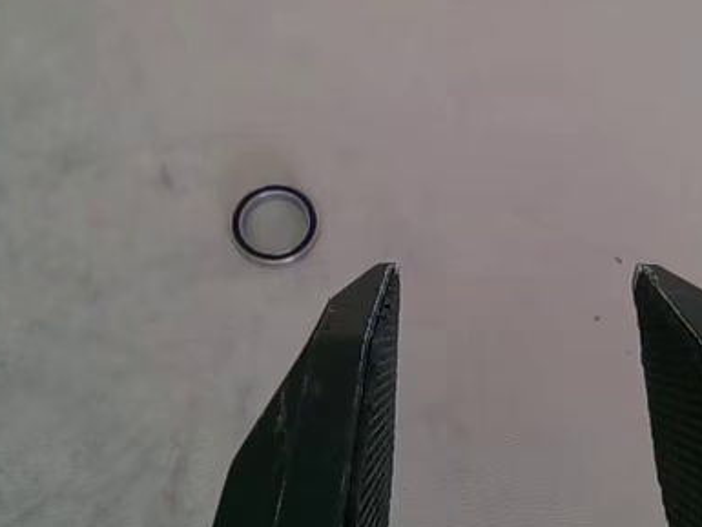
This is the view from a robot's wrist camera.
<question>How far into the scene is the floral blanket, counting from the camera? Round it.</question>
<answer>I can't find the floral blanket in this picture.</answer>
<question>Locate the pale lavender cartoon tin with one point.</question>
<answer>I don't see any pale lavender cartoon tin in this image.</answer>
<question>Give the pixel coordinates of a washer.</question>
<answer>(272, 223)</answer>
